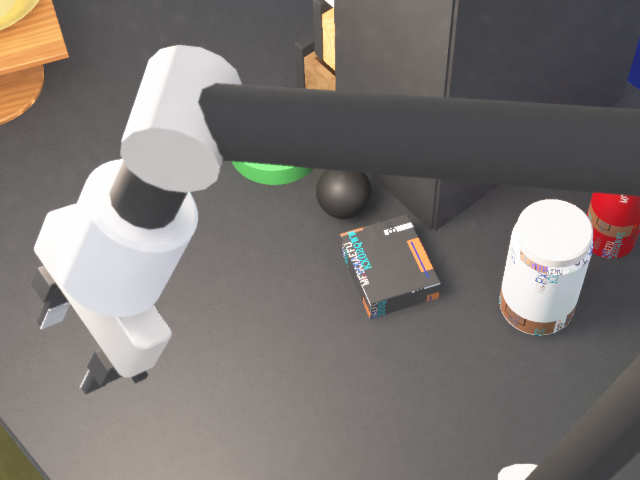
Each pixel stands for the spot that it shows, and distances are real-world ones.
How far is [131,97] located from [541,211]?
1.659ft

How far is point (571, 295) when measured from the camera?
1.054 m

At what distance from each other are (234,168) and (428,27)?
0.336 meters

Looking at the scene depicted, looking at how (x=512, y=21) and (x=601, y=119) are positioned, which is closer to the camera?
(x=601, y=119)

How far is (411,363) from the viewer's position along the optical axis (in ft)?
3.590

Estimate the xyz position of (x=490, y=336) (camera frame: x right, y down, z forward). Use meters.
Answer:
(0.164, 0.093, 1.109)

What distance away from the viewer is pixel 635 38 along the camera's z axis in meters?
1.193

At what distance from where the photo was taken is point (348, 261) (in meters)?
1.144

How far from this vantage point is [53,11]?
120.2 centimetres

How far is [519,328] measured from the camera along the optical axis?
1.103 meters

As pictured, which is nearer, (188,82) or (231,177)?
(188,82)

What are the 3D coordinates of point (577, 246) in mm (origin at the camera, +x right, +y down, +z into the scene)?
(225, 6, 1007)

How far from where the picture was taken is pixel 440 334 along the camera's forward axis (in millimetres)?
1111

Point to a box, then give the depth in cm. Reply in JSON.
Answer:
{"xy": [389, 266], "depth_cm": 112.2}

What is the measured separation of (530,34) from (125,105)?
47.9 cm

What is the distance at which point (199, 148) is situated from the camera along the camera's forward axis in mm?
580

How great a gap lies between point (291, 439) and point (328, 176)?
269 millimetres

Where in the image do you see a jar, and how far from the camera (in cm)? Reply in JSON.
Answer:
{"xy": [546, 266], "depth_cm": 101.1}

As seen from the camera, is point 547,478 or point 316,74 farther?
point 316,74
